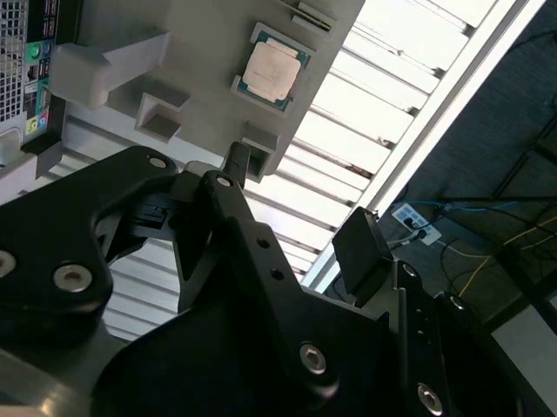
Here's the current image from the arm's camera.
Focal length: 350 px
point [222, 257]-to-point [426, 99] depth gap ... 24cm
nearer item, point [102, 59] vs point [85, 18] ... Point [102, 59]
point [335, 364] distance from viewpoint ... 7cm
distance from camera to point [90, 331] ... 6cm
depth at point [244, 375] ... 6cm
